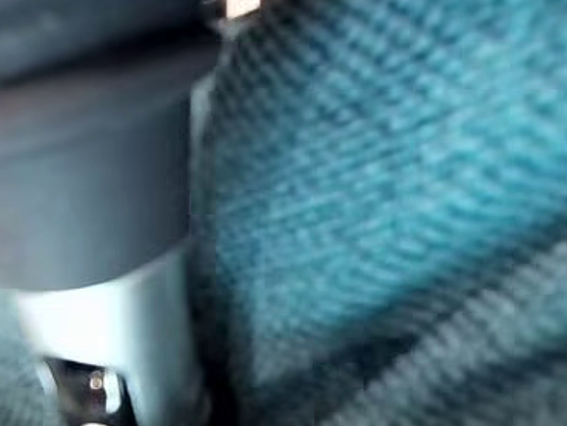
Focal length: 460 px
Input: Say the depth of pixel (442, 264). Answer in mm.
Output: approximately 75 millimeters
Input: Need depth of pixel (483, 42) from the camera. Answer in mm.
Output: approximately 66 millimeters
Input: please estimate depth for pixel (335, 275)
Answer in mm.
Output: approximately 77 millimeters
Input: Depth reading at pixel (409, 360) (mm)?
Output: approximately 77 millimeters
